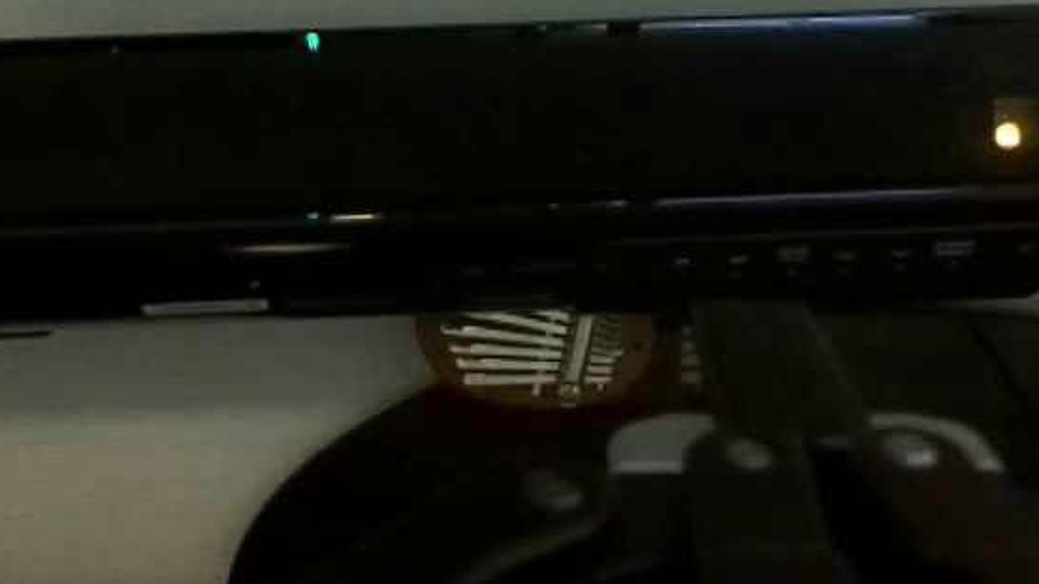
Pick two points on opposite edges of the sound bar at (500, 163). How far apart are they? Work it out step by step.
Actual size ≈ 7.1 cm
Edges: (496, 25), (506, 303)
Size in the image = sqrt((506 - 496)^2 + (303 - 25)^2) = 278 px
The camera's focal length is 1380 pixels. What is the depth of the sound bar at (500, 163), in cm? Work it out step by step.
Depth = focal length * actual size / size in the image = 1380 * 7.1 / 278 = 35.2 cm
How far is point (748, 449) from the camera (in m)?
0.130
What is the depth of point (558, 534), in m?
0.115
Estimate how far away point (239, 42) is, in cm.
35.1
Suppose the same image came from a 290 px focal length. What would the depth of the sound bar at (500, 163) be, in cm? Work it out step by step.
Depth = focal length * actual size / size in the image = 290 * 7.1 / 278 = 7.4 cm
